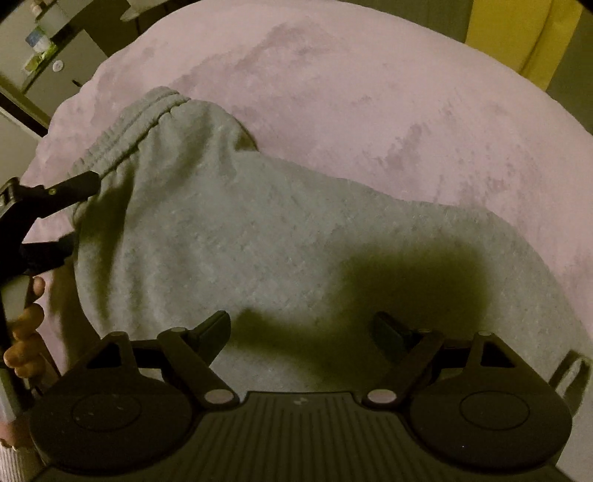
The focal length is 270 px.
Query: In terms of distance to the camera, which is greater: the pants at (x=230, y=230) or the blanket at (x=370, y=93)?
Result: The blanket
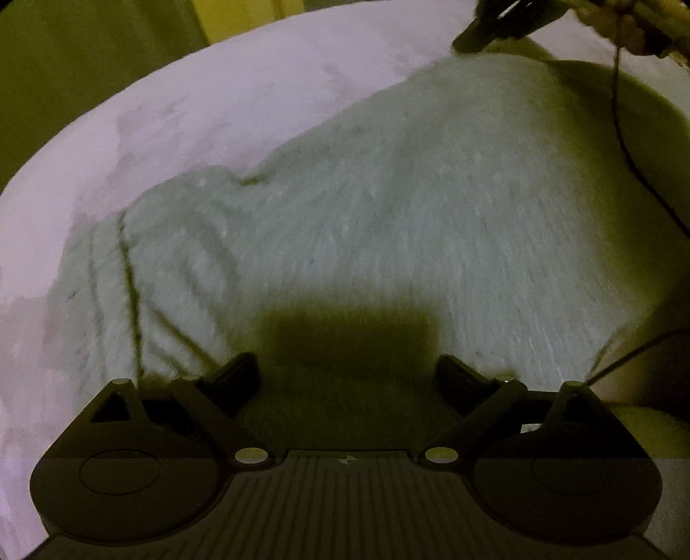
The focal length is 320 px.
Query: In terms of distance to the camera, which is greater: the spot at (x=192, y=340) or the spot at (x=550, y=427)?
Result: The spot at (x=192, y=340)
